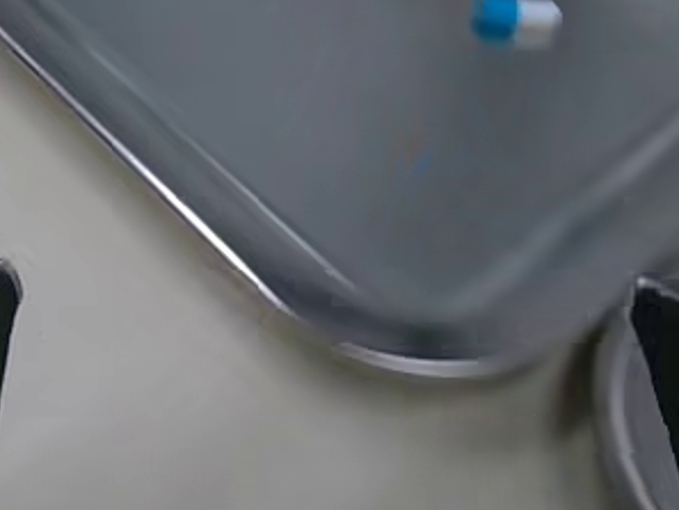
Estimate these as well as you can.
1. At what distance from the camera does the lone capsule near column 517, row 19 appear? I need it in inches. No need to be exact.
About 10 inches from the camera.
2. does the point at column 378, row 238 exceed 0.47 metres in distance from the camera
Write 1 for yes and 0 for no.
0
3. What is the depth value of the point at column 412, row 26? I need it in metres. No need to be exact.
That's 0.26 metres.
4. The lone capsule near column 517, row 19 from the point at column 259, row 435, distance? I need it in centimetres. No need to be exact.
It comes to 14 centimetres.
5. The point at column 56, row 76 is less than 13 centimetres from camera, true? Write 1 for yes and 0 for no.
0
